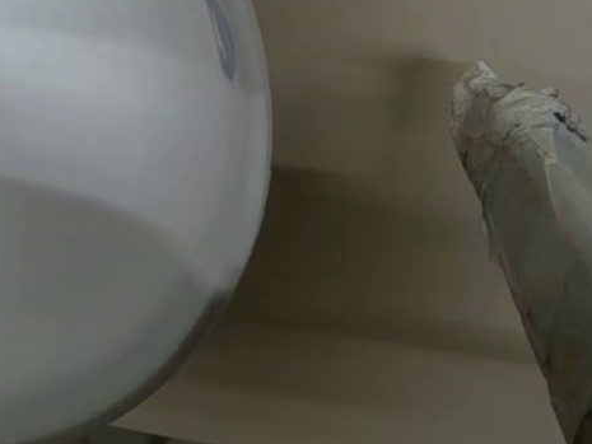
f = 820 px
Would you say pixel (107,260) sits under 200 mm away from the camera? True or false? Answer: True
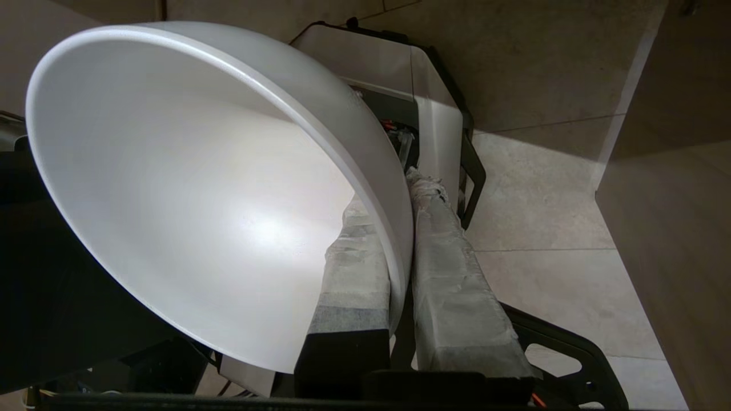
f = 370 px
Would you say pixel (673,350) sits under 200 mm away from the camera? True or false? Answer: False
